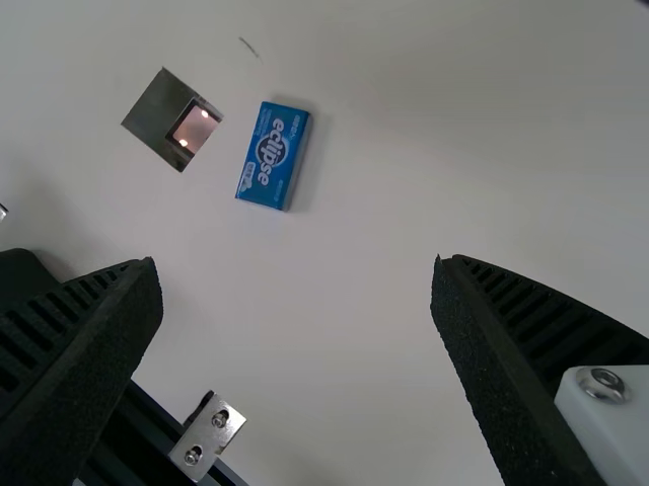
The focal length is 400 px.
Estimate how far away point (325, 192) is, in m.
0.308
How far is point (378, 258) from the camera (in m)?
0.302
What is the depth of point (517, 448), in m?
0.066
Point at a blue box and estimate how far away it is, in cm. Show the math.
Position in the image: (269, 176)
Endpoints: (261, 203), (288, 107)
Size in pixels = √((288 - 261)² + (203 - 107)²) = 100 px
True size ≈ 7.3 cm
Distance = focal length × true size / size in pixels = 400 × 7.3 / 100 = 29.2 cm
